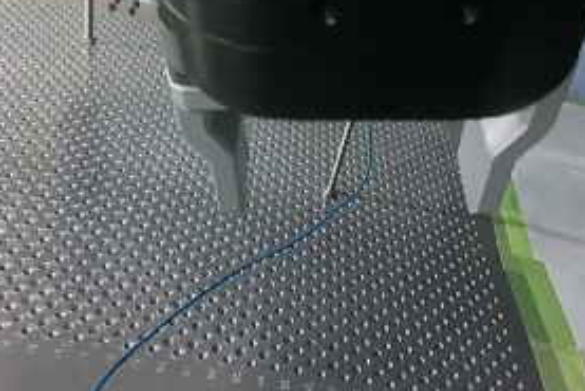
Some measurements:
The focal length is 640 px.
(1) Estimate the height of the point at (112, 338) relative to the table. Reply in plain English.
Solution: Relative to the table, the height of the point at (112, 338) is 0 mm.
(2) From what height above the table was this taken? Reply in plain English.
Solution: The lens's height over the table is 443 mm.
